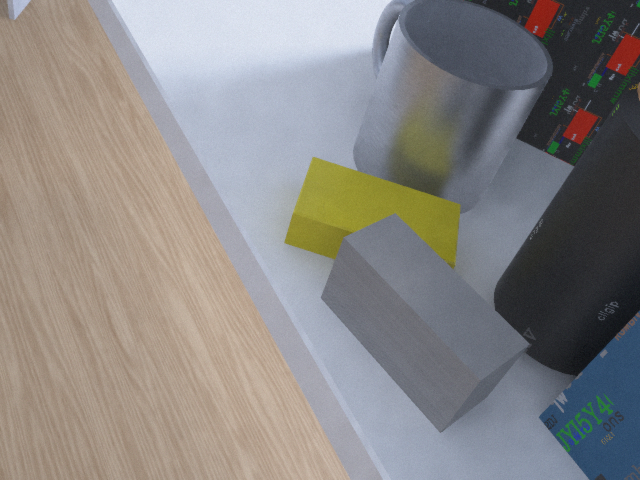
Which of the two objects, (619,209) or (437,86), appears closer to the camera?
(619,209)

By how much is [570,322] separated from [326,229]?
11.6 cm

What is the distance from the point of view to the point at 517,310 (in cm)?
31.5

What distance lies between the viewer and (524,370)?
32.0cm

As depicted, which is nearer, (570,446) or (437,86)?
(570,446)

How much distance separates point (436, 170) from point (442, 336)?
0.378ft

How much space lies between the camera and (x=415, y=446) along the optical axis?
0.279 meters

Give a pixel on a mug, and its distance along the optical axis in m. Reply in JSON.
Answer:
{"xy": [443, 108], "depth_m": 0.329}

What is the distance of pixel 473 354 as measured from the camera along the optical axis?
0.264 metres

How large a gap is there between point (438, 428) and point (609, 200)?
0.375 ft

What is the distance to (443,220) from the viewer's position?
342mm

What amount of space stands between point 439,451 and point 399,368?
37 mm

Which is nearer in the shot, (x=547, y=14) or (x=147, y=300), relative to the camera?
(x=547, y=14)

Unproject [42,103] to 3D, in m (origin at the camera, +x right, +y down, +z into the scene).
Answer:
(-0.644, -0.317, 1.591)

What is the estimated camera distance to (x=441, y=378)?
27.3 cm

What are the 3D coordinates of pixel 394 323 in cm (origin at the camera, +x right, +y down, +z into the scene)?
(3.1, 3.5, 28.4)

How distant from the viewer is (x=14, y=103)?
1570 mm

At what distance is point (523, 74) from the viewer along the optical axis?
0.370 metres
